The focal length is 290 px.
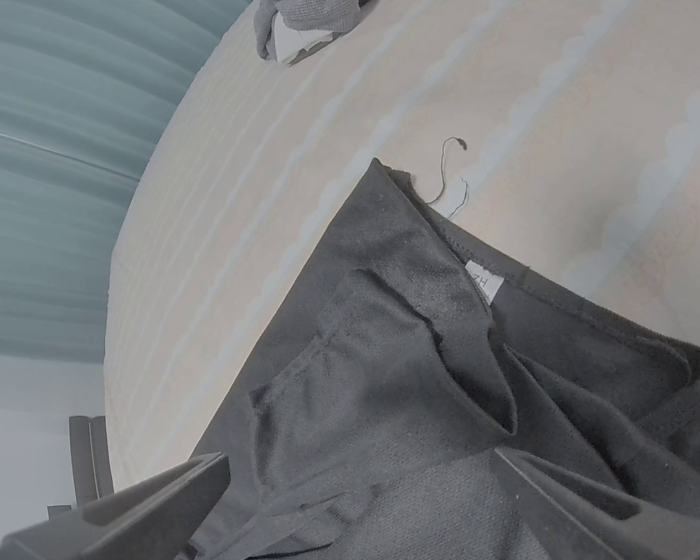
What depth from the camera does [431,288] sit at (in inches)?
5.17

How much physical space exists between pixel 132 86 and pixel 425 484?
1.615 metres

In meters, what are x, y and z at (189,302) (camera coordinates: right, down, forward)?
(-0.203, 0.024, 0.332)

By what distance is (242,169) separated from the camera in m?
0.316

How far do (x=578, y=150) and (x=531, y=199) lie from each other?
35 millimetres

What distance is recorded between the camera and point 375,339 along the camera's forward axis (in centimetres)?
13.9

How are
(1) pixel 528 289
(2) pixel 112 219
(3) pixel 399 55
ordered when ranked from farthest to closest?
(2) pixel 112 219, (3) pixel 399 55, (1) pixel 528 289

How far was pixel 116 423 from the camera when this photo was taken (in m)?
0.565

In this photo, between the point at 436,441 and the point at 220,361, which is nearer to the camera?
the point at 436,441

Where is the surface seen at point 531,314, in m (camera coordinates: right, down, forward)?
(0.076, 0.013, 0.107)

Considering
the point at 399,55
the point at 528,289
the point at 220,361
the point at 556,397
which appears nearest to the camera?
the point at 556,397

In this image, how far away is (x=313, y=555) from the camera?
0.125 m

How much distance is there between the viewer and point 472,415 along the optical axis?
0.098m

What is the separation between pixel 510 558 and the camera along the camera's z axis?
0.070 m

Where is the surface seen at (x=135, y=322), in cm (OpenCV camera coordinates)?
(-45.7, 8.0, 52.1)

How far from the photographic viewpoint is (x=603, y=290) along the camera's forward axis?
0.093 m

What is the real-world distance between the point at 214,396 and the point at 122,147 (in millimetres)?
1479

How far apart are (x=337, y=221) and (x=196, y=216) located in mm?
301

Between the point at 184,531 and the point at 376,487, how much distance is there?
0.096 meters

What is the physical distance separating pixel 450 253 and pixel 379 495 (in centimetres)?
12.2

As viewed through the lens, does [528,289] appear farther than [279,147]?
No

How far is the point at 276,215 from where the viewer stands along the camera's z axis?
24.5 cm
